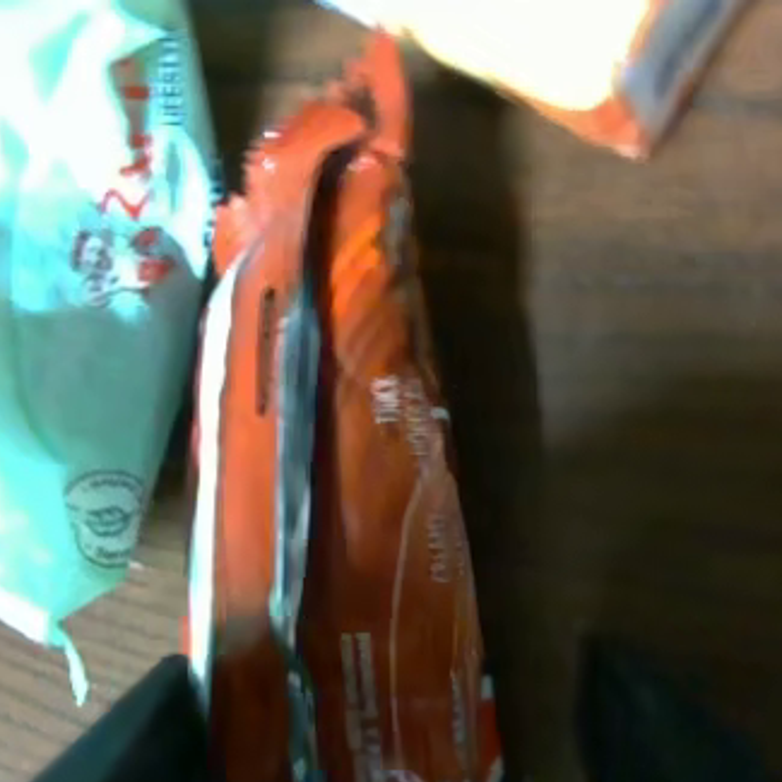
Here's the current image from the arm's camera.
> Moving the green packet at x=3, y=299 only sideways to close the gap with the orange foil-wrapped snack bar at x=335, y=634, does it go left or right?
(1) right
(2) left
(1) right
> A guess about which side of the orange foil-wrapped snack bar the green packet at x=3, y=299 is on turned out correct. Which side was guessed, left or right?
(1) left
(2) right
(1) left
> Starting a slow upward pan at the bottom of the picture, which would a viewer see before the other: the green packet at x=3, y=299 or the orange foil-wrapped snack bar?
(1) the orange foil-wrapped snack bar
(2) the green packet
(1) the orange foil-wrapped snack bar
> With pixel rows counted downward from the top edge, which has the larger row number, the green packet at x=3, y=299 or the orange foil-wrapped snack bar?
(1) the orange foil-wrapped snack bar
(2) the green packet
(1) the orange foil-wrapped snack bar
